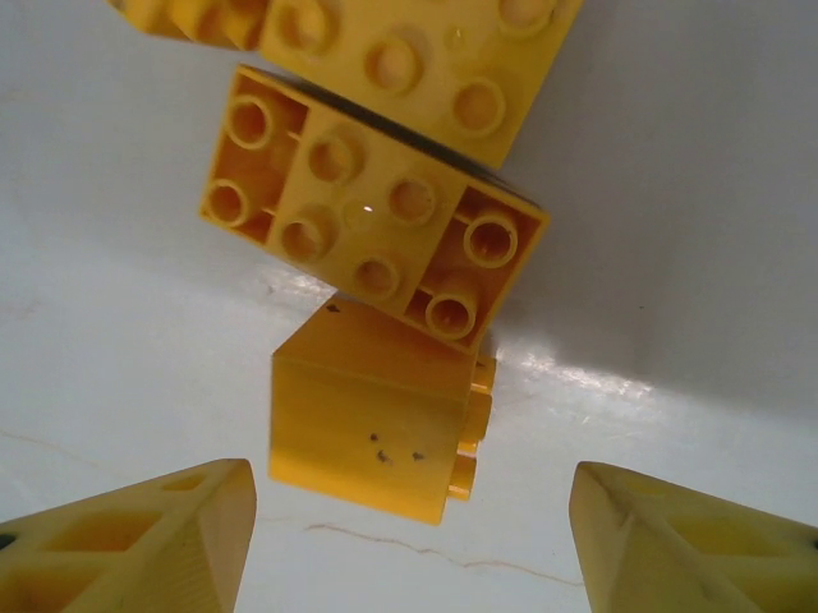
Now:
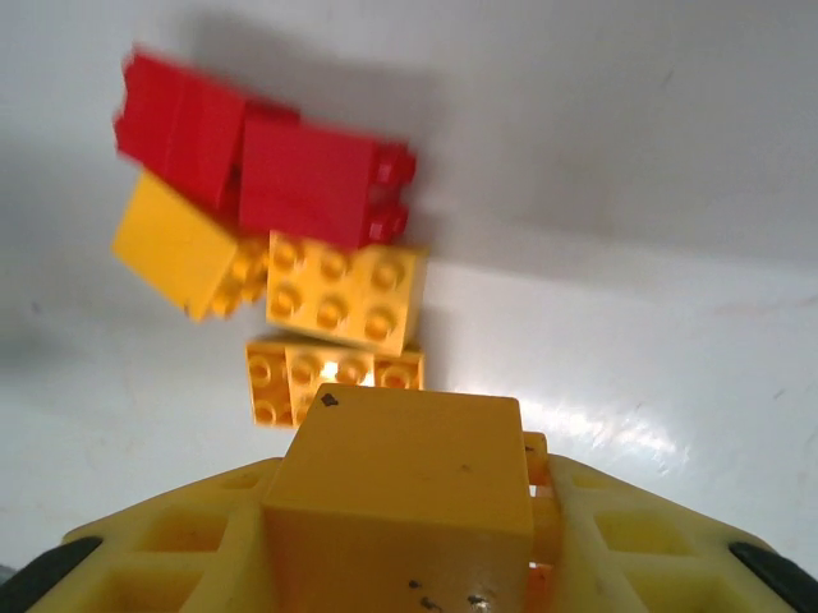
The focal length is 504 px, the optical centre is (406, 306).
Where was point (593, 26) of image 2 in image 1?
out of view
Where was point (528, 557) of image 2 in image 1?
on the gripper
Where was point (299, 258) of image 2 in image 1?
out of view
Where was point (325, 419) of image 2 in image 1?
moved
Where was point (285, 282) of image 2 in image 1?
out of view
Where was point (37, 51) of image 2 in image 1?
out of view
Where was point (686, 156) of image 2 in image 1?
out of view
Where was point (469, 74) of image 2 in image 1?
out of view
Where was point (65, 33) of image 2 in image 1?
out of view
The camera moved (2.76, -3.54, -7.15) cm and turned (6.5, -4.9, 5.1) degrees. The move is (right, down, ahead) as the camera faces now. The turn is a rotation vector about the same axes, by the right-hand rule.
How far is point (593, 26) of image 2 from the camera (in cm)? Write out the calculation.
Match in image 1: out of view, so can't triangulate
Depth by eye ≈ 13.4 cm
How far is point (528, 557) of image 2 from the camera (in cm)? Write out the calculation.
Match in image 1: it moves with the camera, so can't triangulate
Depth by eye ≈ 7.0 cm
